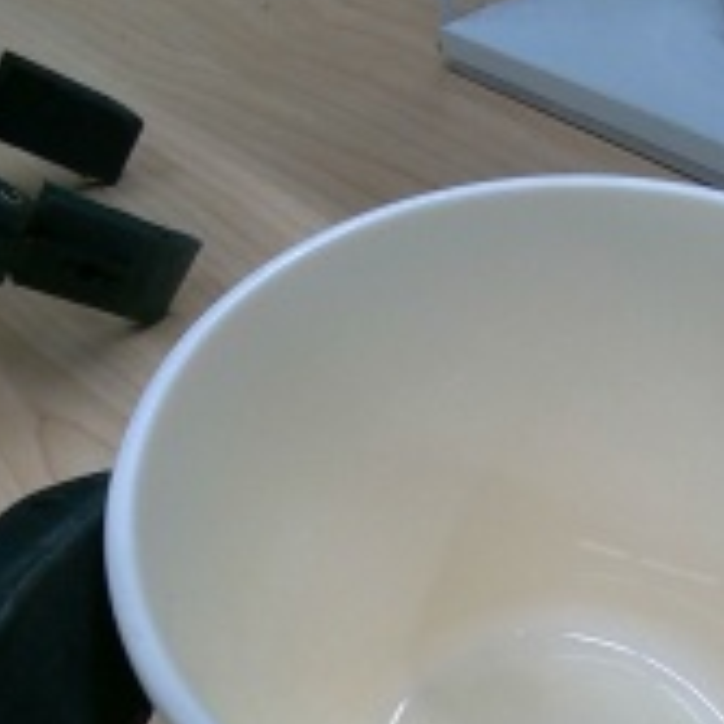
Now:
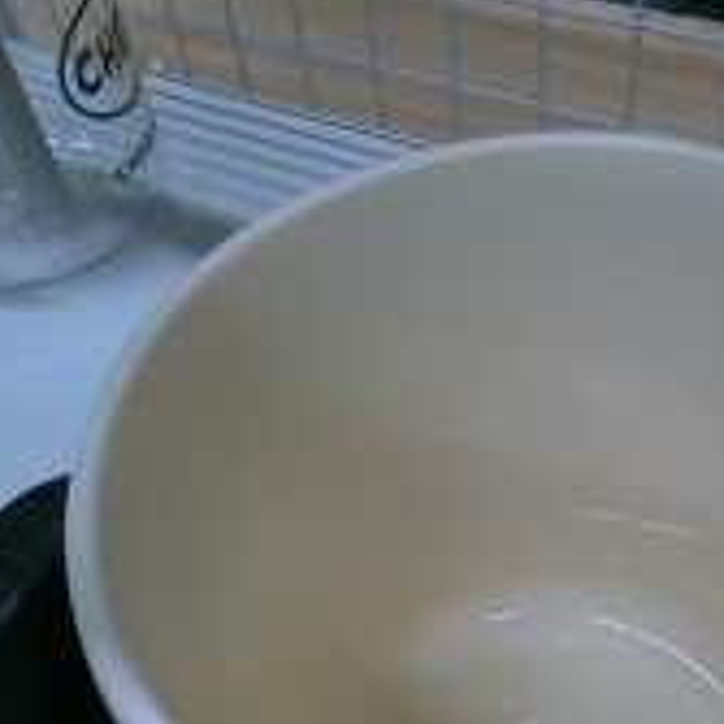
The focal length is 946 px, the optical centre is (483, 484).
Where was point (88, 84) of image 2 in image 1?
out of view
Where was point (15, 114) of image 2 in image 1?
out of view
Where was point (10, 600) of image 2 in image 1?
on the gripper
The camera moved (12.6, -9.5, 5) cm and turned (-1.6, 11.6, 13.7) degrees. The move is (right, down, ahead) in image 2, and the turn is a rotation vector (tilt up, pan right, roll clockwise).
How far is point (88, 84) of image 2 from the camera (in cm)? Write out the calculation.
Match in image 1: out of view, so can't triangulate
Depth ≈ 20.2 cm
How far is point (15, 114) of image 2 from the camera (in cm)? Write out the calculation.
Match in image 1: out of view, so can't triangulate
Depth ≈ 19.6 cm
